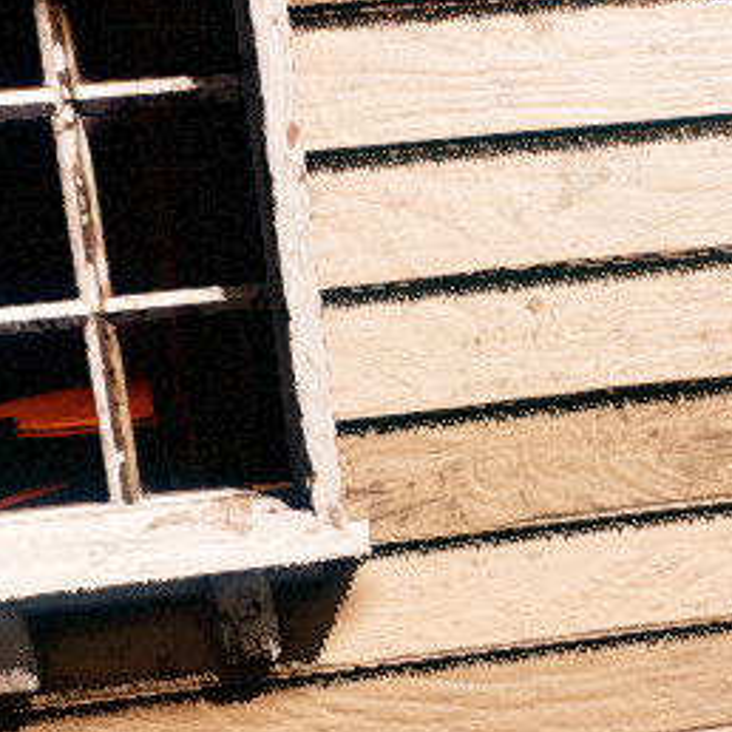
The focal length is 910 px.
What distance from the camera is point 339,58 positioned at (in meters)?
1.43

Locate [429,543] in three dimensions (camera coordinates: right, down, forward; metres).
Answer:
(0.11, 0.30, 1.53)

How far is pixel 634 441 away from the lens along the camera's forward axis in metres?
1.51

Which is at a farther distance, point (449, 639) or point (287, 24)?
point (449, 639)

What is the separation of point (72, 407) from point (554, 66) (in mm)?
3228

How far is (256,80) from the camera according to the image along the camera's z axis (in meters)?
1.43

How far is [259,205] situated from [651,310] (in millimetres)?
665

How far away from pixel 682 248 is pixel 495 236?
12.2 inches

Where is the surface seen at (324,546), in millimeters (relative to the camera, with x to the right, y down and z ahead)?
(-61, 283, 1416)

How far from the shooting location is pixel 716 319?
58.5 inches

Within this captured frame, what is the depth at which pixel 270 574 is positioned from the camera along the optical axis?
4.80 ft

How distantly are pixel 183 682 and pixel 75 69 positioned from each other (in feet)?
3.33

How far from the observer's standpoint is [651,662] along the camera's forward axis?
1.56 meters

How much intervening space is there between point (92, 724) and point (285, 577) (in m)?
0.44

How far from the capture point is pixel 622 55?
4.71 feet

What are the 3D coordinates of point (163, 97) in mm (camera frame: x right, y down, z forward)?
(-317, -423, 1480)

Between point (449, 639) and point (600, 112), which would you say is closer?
point (600, 112)

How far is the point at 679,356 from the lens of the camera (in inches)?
58.5

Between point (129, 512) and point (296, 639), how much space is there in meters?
0.35

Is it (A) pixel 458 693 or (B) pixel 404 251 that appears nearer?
(B) pixel 404 251

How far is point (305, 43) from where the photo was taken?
1.43 metres
